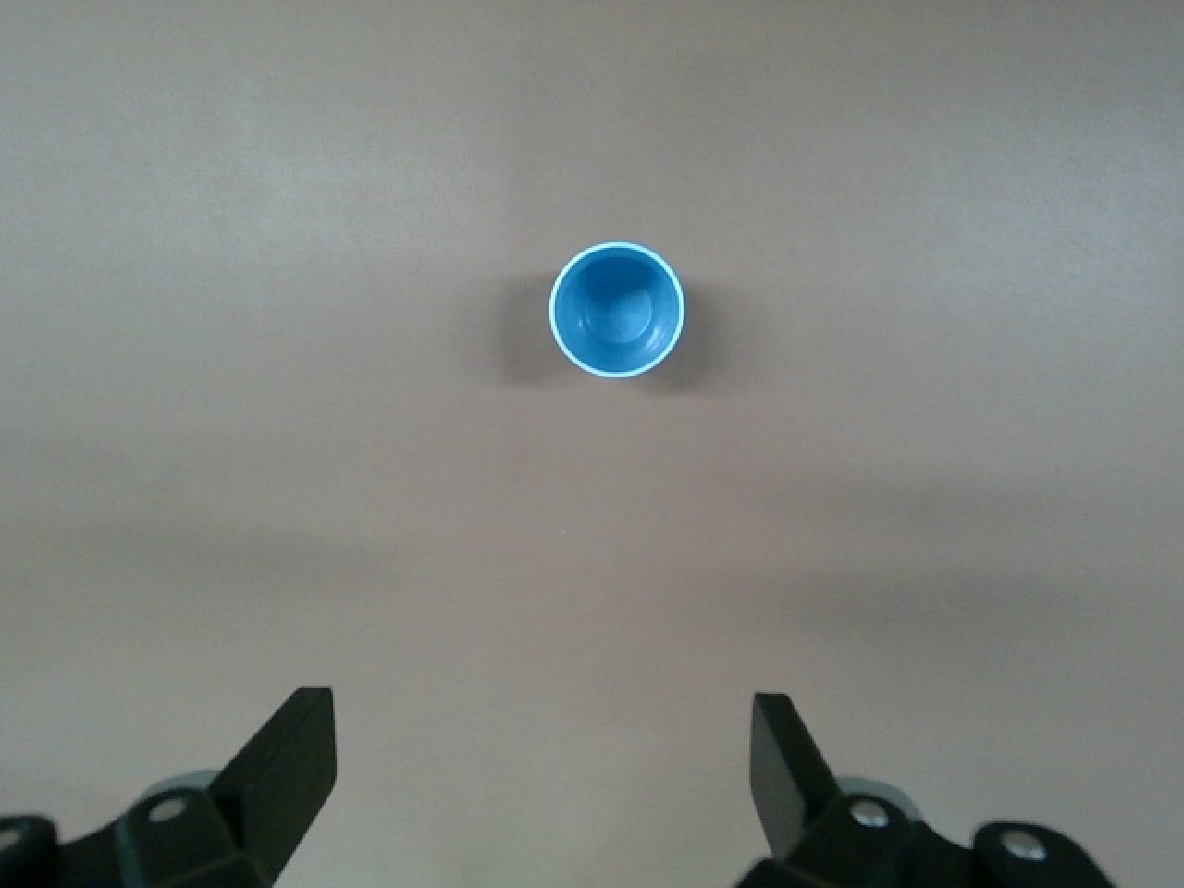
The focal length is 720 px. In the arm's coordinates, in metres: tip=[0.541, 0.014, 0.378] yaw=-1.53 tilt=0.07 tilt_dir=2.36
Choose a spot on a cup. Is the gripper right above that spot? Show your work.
Cup: pixel (616, 313)
Where the gripper would land: (603, 443)
Offset right in the picture ≈ 0.011 m
Offset up in the picture ≈ 0.096 m
Picture right, in the arm's axes = (cos(yaw), sin(yaw)) = (cos(-1.53), sin(-1.53)) = (0.041, -0.999)
Picture up, in the arm's axes = (-sin(yaw), cos(yaw)) = (0.999, 0.041)
Move = offset right · picture right + offset up · picture up = 0.011 · (0.041, -0.999) + 0.096 · (0.999, 0.041) = (0.096, -0.007) m
Target = tip + move = (0.541, 0.014) + (0.096, -0.007) = (0.637, 0.007) m
Distance to move = √(0.096² + (-0.007)²) = 0.096 m
Lined up (within 0.02 m)? 0.096 ≥ 0.02, so no
